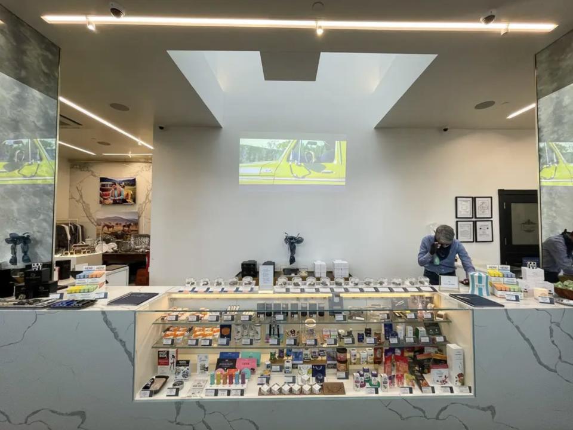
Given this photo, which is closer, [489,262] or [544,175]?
[544,175]

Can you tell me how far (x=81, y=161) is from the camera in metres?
6.91

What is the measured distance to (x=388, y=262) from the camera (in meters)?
4.14

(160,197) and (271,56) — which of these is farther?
(160,197)

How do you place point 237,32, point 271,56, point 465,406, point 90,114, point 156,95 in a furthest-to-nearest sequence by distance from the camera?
point 90,114 > point 156,95 > point 271,56 > point 237,32 > point 465,406

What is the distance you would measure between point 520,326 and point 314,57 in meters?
2.71

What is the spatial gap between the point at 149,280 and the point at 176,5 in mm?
3599

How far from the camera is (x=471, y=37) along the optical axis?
2146mm

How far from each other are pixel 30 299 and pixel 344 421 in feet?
7.05

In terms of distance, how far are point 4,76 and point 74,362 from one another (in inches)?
84.0

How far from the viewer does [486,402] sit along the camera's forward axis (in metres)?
1.55

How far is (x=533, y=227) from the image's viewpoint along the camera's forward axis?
4.21 m

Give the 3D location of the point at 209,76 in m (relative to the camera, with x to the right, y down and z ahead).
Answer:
(-1.04, -1.87, 3.50)

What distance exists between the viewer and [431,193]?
418cm

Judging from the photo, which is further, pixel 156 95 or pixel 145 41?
pixel 156 95

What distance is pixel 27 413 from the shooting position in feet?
4.83

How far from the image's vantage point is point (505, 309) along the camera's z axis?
5.29ft

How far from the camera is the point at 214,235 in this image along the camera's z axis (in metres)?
4.11

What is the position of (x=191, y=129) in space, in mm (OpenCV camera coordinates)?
(-1514, -1362, 4141)

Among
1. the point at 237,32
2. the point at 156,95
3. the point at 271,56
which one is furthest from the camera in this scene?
the point at 156,95

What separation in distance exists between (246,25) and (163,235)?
316cm

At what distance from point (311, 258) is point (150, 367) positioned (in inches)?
108

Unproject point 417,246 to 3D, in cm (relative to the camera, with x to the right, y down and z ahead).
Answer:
(208, 51, 413)
